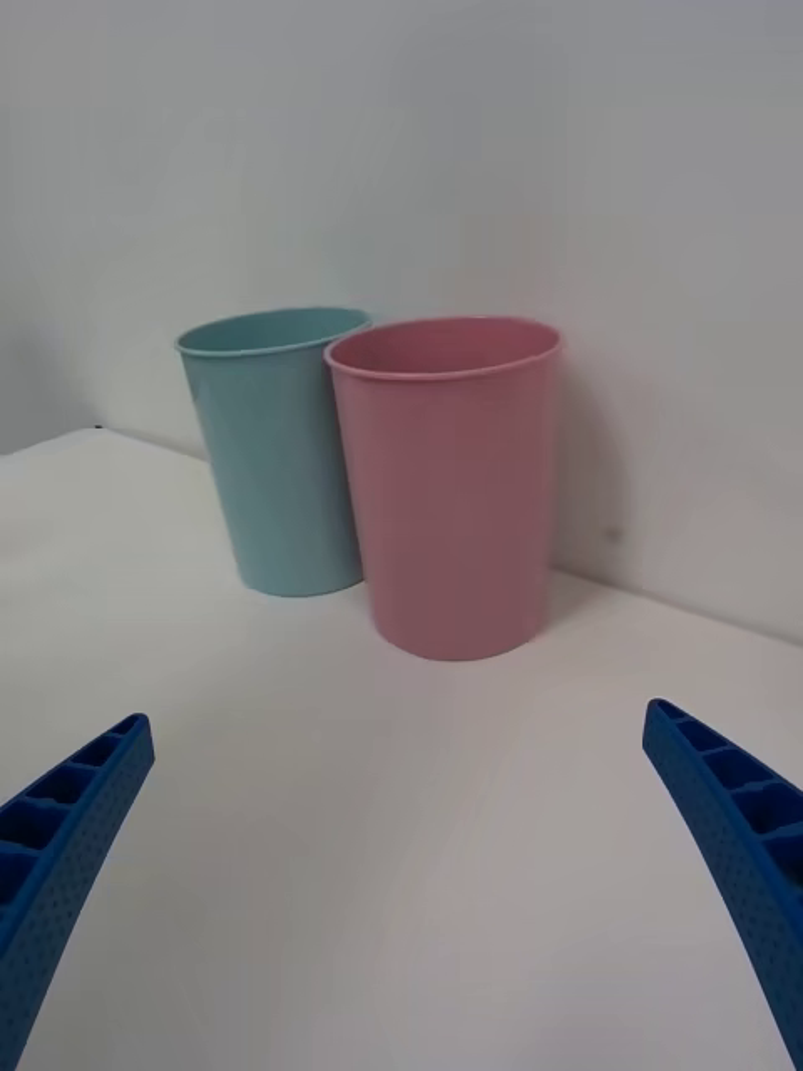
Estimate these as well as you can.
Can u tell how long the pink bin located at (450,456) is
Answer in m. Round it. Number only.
0.26
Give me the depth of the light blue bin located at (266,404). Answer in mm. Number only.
493
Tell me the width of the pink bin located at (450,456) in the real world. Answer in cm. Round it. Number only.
14
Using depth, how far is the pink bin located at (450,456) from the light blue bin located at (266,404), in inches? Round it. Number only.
6
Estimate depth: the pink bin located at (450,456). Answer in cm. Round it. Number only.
41
